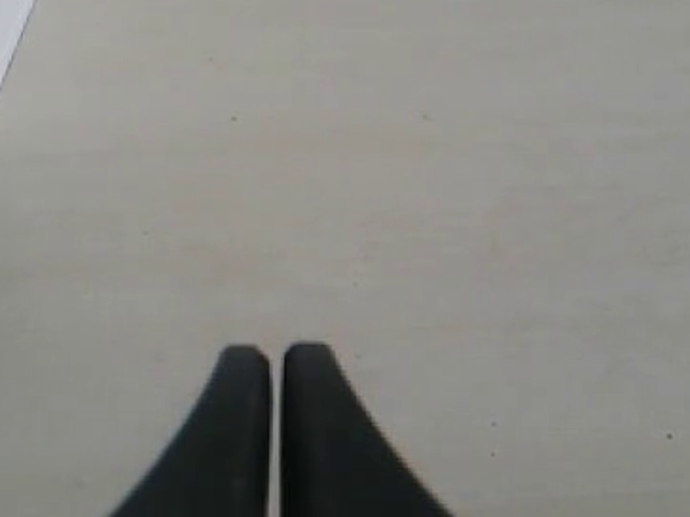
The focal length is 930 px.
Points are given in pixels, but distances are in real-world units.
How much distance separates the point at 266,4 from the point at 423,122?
17.1cm

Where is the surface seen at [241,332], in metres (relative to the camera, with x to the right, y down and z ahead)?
(-0.041, 0.029, 0.375)

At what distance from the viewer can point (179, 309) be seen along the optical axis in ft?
1.263

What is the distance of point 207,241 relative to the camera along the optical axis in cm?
41.7

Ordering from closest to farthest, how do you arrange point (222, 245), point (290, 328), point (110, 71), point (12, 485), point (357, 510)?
1. point (357, 510)
2. point (12, 485)
3. point (290, 328)
4. point (222, 245)
5. point (110, 71)

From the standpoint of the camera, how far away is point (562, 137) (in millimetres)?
482

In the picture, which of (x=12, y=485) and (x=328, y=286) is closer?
(x=12, y=485)

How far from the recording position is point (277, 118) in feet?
1.624

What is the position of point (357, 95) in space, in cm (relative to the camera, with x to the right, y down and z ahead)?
(0.7, -9.0, 51.4)

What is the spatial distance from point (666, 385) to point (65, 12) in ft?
1.412

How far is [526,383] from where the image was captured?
35.9 centimetres

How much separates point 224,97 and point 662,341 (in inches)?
10.31

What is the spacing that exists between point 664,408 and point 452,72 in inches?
9.67

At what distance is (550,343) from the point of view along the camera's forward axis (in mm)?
374

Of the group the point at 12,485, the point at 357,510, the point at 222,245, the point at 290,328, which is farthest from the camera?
the point at 222,245

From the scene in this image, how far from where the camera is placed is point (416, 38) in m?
0.563

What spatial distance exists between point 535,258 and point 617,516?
0.125 m

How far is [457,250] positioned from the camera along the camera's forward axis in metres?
0.414

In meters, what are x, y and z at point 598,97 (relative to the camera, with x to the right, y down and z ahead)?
(0.137, -0.088, 0.511)

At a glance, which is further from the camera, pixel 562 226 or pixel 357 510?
pixel 562 226

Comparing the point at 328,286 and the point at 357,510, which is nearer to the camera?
the point at 357,510

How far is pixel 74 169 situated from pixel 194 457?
39.3 centimetres

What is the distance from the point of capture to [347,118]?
0.495 meters
